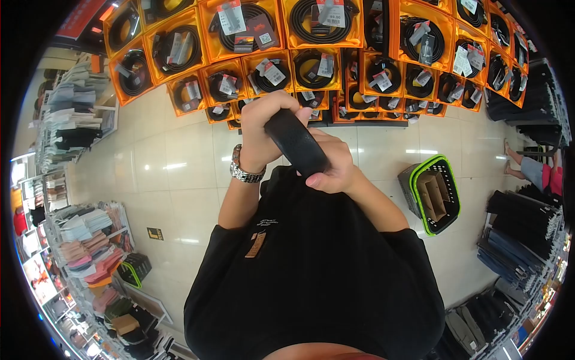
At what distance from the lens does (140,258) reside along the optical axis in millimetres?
1695

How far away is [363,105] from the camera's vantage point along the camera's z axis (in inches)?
30.47

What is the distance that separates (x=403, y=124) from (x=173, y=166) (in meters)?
2.151

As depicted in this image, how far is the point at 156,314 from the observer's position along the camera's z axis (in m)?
1.623

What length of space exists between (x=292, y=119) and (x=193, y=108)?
21.91 inches

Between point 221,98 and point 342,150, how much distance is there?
1.700ft

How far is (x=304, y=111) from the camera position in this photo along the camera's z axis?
19.3 cm

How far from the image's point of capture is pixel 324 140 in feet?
0.773

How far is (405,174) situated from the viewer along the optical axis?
1210 mm

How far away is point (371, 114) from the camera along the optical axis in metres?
1.053

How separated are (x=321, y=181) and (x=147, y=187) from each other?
2.253 metres

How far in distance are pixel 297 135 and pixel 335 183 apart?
8.4cm

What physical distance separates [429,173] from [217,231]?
56.65 inches

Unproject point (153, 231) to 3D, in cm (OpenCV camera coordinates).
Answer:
(-171.4, 53.8, 171.7)

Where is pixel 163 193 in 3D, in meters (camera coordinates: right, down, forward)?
(-1.446, 0.064, 1.673)

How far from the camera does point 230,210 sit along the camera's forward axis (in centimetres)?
32.9

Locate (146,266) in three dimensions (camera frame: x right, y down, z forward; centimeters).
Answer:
(-200.9, 107.2, 173.2)

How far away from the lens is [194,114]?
1363 mm
